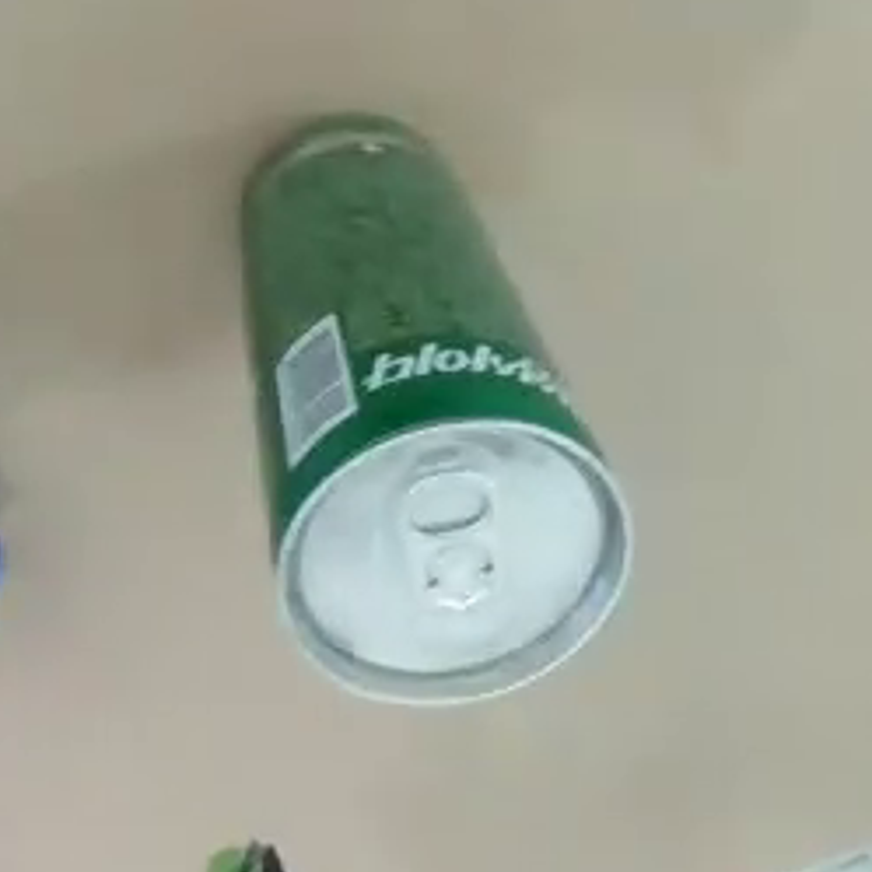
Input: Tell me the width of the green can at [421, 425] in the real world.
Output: 4.6 cm
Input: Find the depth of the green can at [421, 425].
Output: 16.8 cm
